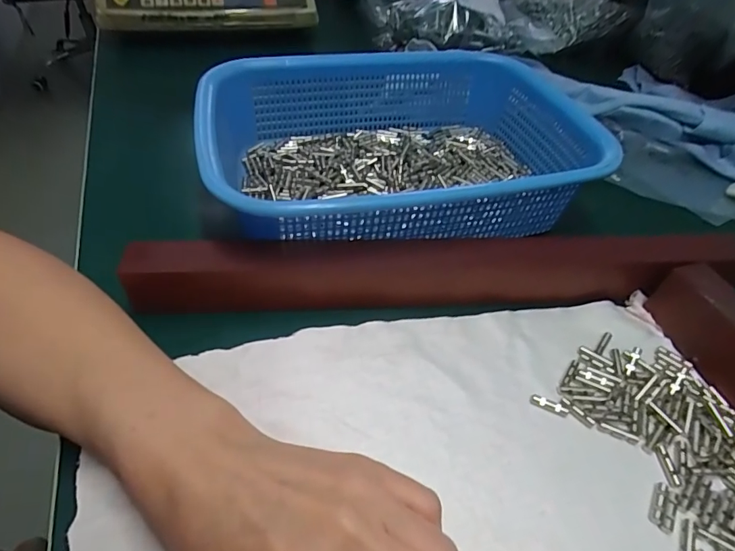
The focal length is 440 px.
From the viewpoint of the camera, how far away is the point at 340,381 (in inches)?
9.86

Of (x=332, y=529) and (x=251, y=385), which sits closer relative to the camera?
(x=332, y=529)

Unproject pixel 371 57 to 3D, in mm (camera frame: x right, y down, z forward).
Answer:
(3, -191, 387)

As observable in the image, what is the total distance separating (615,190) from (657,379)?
0.210m

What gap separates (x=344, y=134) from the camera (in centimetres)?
42.0

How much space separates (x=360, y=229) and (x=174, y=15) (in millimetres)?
409

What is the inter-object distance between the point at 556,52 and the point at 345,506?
634 mm

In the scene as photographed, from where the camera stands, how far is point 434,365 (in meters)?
0.258

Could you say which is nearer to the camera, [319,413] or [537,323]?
[319,413]

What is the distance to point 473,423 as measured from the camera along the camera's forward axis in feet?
0.781

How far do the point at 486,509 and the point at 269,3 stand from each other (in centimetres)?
58.6

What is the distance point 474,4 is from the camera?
50.5 cm

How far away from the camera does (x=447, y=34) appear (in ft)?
1.557

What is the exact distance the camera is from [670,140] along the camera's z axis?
0.434 meters

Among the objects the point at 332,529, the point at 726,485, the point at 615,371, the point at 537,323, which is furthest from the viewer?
the point at 537,323

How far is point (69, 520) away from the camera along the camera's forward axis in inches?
7.60

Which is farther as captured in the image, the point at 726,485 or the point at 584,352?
the point at 584,352

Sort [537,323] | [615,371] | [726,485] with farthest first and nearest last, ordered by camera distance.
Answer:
[537,323] > [615,371] > [726,485]

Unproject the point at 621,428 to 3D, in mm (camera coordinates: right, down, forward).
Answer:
(138, 83, 239)

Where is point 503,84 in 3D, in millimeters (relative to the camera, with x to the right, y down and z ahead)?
(131, -183, 423)

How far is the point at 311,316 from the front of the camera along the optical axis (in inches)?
10.98

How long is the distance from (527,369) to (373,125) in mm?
276

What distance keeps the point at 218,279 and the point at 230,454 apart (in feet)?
0.364
